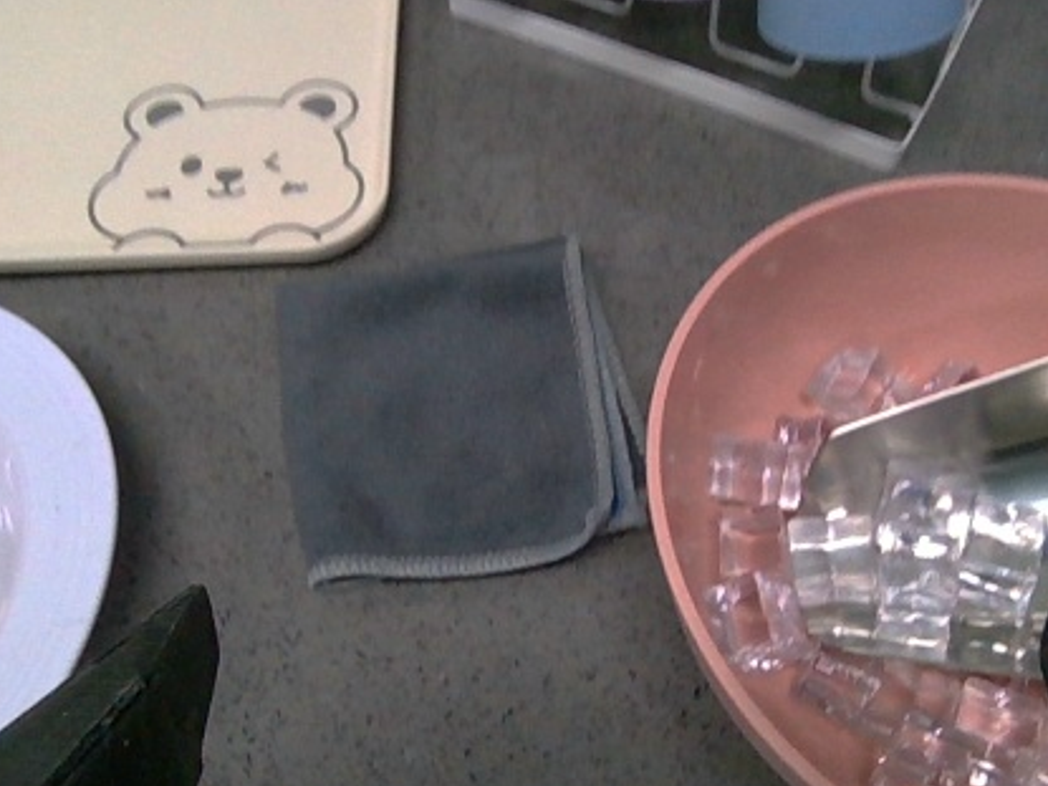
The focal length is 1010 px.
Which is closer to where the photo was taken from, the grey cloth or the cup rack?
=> The grey cloth.
